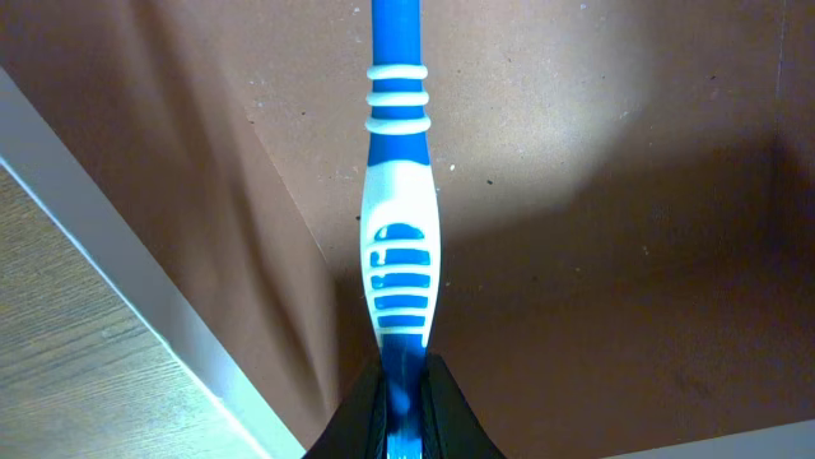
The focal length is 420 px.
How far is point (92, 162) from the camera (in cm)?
8.6
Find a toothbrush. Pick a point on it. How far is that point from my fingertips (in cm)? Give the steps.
Where the fingertips would meet: at (403, 377), depth ≈ 9.5 cm
Toothbrush: at (400, 253), depth ≈ 7.8 cm
Forward = object depth − fingertip depth = 7.8 − 9.5 = -1.7 cm
Right of the fingertips ≈ 0.0 cm
Down from the fingertips ≈ -2.9 cm
Straight-line distance = √(forward² + right² + down²) = √((-1.7)² + 0.0² + (-2.9)²) = 3.4 cm
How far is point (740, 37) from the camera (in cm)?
14.1
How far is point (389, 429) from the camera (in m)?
0.085
